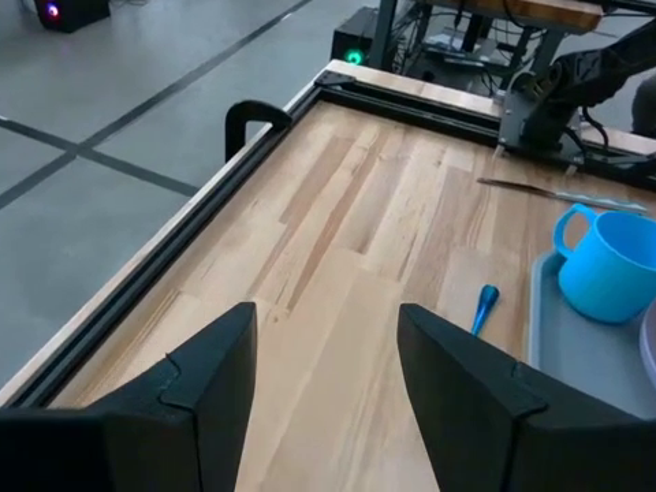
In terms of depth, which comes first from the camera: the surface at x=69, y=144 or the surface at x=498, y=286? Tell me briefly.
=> Going with the surface at x=498, y=286.
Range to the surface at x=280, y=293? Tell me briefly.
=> Approximately 45.9 cm.
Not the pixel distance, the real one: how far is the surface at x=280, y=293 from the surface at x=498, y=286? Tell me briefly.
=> ~24.6 cm
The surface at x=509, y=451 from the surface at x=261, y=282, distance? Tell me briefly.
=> Around 41.5 cm.
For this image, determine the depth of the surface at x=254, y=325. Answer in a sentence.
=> It's roughly 9.9 cm from the lens.
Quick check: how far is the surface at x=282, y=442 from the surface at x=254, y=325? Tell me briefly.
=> About 28.7 cm apart.
